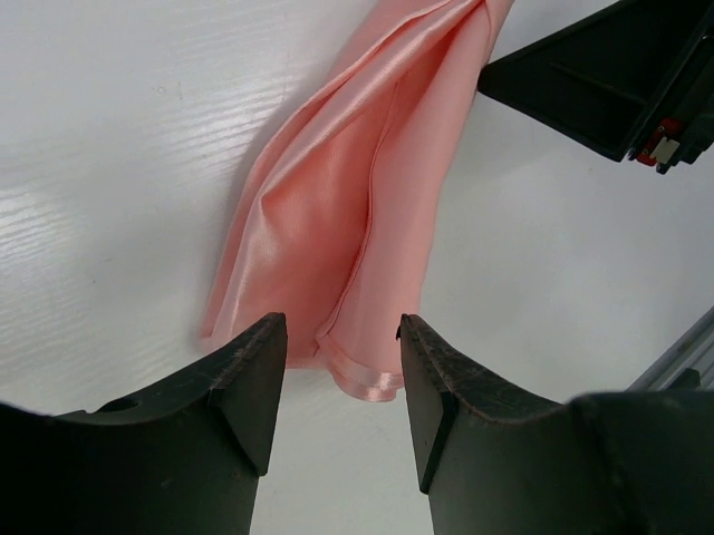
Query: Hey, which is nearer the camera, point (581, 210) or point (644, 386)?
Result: point (581, 210)
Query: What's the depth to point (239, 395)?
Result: approx. 0.093 m
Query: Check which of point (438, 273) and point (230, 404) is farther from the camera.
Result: point (438, 273)
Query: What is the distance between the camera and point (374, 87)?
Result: approx. 0.215 m
